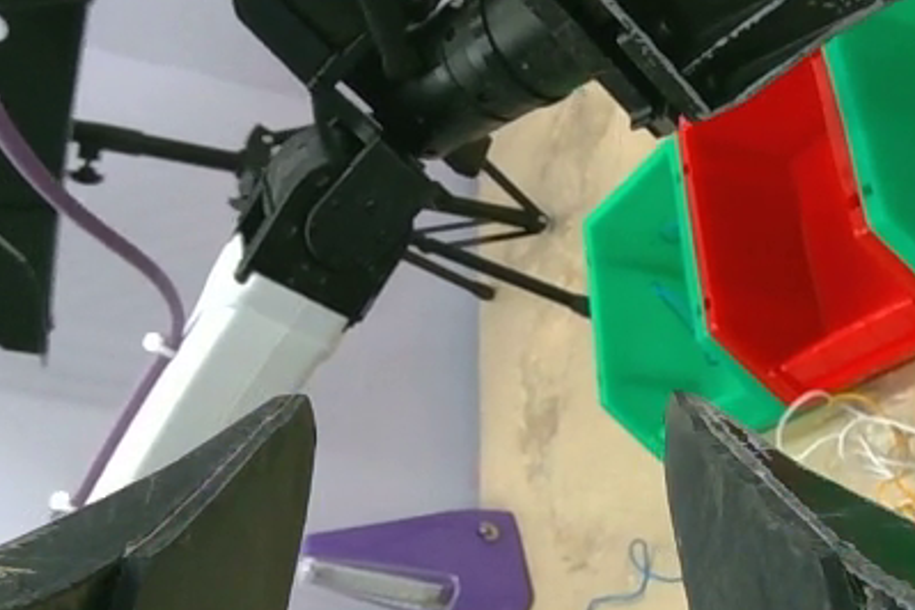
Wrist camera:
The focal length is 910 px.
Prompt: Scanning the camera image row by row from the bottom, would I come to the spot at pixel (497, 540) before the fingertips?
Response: Yes

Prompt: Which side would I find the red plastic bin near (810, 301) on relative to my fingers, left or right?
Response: Right

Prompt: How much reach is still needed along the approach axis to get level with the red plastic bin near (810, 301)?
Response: Around 10.2 inches

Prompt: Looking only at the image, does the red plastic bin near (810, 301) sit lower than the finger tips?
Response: No

